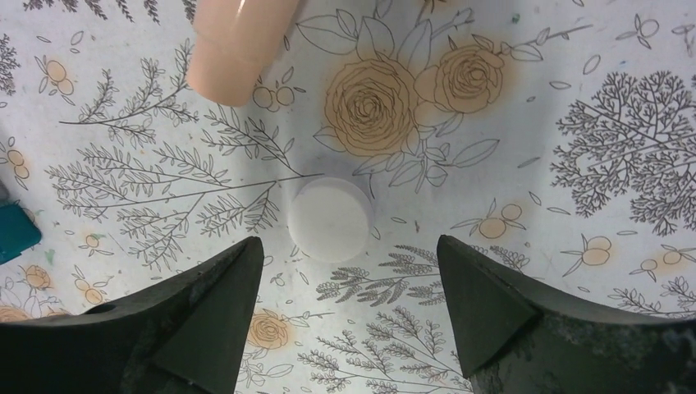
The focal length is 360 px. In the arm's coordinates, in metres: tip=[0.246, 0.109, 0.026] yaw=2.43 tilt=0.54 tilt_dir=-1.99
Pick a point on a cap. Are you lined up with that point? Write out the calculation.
Cap: at (329, 217)
Where the gripper would land: (354, 231)
Gap right in the picture ≈ -0.011 m
Gap up in the picture ≈ 0.006 m
Picture right, in the arm's axes = (cos(yaw), sin(yaw)) = (cos(2.43), sin(2.43)) = (-0.757, 0.653)
Picture up, in the arm's axes = (-sin(yaw), cos(yaw)) = (-0.653, -0.757)
Move = gap right × picture right + gap up × picture up = -0.011 × (-0.757, 0.653) + 0.006 × (-0.653, -0.757) = (0.004, -0.012) m
Target = tip + move = (0.246, 0.109) + (0.004, -0.012) = (0.250, 0.097) m
Length of the move = √(0.004² + (-0.012)²) = 0.013 m
Lined up (within 0.02 m)? 0.013 < 0.02, so yes
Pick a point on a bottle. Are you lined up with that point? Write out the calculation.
Bottle: at (240, 26)
Where the gripper would land: (354, 231)
Gap right in the picture ≈ -0.036 m
Gap up in the picture ≈ 0.084 m
Picture right, in the arm's axes = (cos(yaw), sin(yaw)) = (cos(2.43), sin(2.43)) = (-0.757, 0.653)
Picture up, in the arm's axes = (-sin(yaw), cos(yaw)) = (-0.653, -0.757)
Move = gap right × picture right + gap up × picture up = -0.036 × (-0.757, 0.653) + 0.084 × (-0.653, -0.757) = (-0.028, -0.087) m
Target = tip + move = (0.246, 0.109) + (-0.028, -0.087) = (0.218, 0.022) m
Length of the move = √((-0.028)² + (-0.087)²) = 0.091 m
Lined up (within 0.02 m)? 0.091 ≥ 0.02, so no
